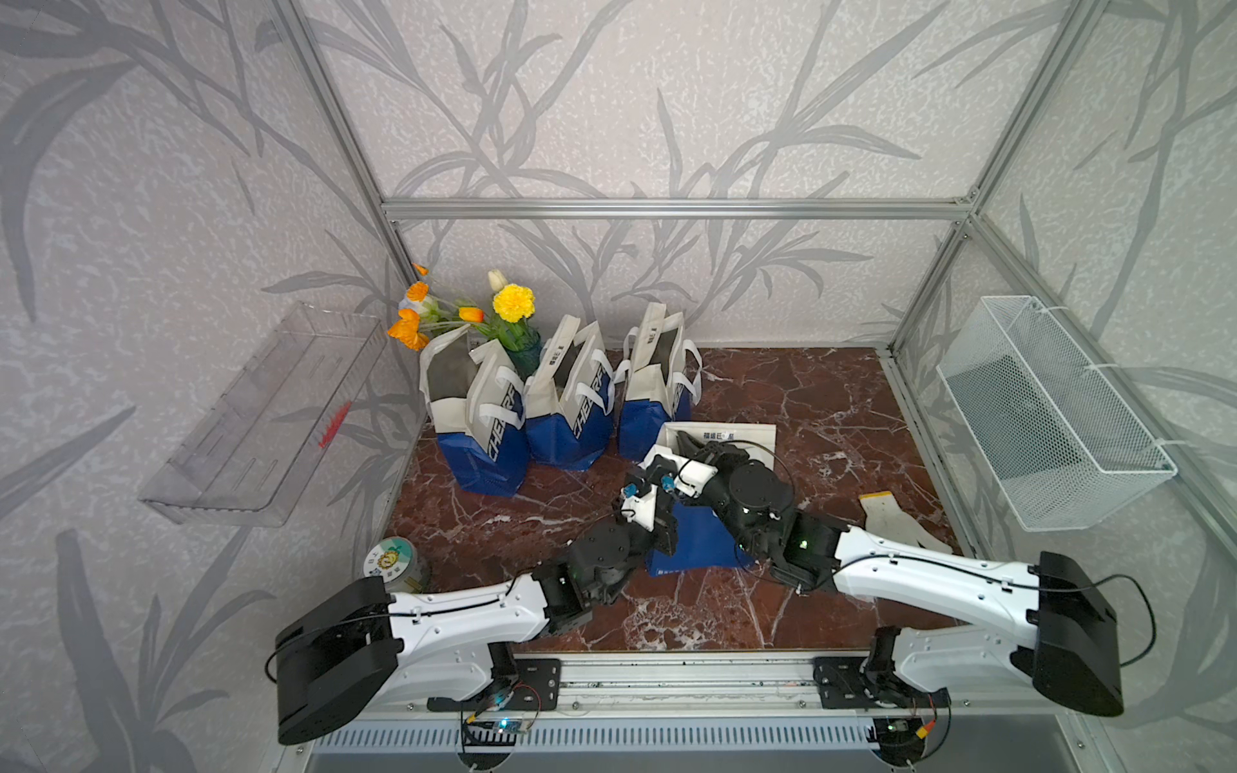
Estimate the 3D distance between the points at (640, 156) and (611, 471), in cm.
62.9
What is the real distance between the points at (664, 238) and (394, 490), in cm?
80.5
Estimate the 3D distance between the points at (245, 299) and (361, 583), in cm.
47.9
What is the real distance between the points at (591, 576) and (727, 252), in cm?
76.8
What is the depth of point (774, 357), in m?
1.201
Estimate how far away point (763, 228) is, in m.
1.028
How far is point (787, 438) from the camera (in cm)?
105.9
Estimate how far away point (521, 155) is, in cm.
90.1
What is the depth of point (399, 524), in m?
0.930
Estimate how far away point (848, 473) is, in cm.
100.0
